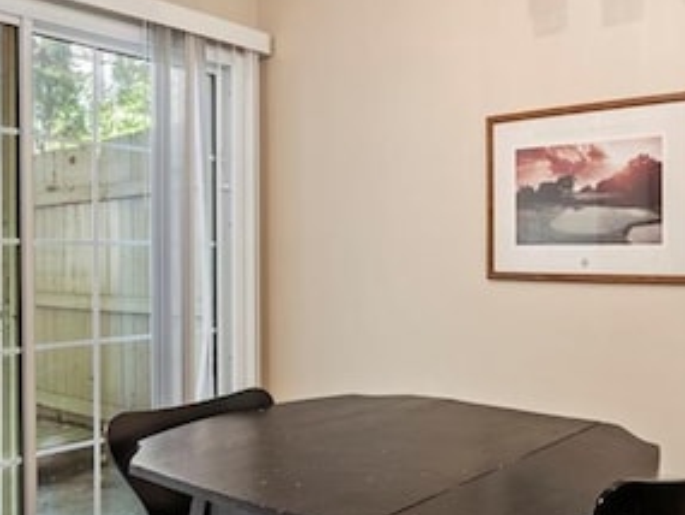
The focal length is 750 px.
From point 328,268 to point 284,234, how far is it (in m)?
0.33

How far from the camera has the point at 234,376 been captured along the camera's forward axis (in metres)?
3.58

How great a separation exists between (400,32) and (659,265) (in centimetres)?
149

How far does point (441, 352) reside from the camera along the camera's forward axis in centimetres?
306

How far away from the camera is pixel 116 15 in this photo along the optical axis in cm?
321

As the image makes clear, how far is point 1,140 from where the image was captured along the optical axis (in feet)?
9.78

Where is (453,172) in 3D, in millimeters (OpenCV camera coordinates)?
(455, -344, 3008)

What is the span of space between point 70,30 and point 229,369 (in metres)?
1.59

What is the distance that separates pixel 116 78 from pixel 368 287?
1.40 metres

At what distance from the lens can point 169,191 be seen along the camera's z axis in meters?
3.29

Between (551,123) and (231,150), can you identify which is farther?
(231,150)

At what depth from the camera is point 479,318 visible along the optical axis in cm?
292

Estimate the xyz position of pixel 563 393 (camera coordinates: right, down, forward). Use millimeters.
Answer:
(815, 498, 2672)

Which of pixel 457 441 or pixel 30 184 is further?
pixel 30 184

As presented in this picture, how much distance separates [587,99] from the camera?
8.52 feet

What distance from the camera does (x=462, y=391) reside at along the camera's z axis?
2.99 m

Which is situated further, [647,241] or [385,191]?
[385,191]

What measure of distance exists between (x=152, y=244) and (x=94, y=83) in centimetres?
71

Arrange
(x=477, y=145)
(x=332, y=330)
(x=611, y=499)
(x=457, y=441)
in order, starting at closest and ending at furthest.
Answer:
(x=611, y=499)
(x=457, y=441)
(x=477, y=145)
(x=332, y=330)

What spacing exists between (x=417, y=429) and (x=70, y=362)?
1743 mm

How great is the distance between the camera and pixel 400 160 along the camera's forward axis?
10.5ft

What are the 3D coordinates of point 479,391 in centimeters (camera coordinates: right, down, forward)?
(55, 53, 293)

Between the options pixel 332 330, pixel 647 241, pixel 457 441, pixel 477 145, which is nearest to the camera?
pixel 457 441
